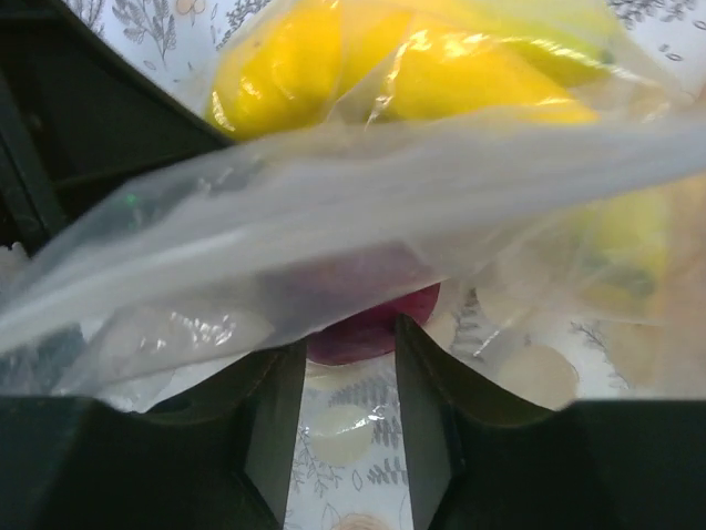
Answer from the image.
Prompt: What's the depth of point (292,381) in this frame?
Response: Estimated at 4.5 in.

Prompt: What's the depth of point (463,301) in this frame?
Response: Estimated at 7.3 in.

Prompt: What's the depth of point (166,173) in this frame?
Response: Estimated at 5.3 in.

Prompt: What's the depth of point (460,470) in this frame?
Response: Estimated at 2.3 in.

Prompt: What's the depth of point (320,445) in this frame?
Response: Estimated at 8.3 in.

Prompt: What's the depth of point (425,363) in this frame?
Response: Estimated at 3.9 in.

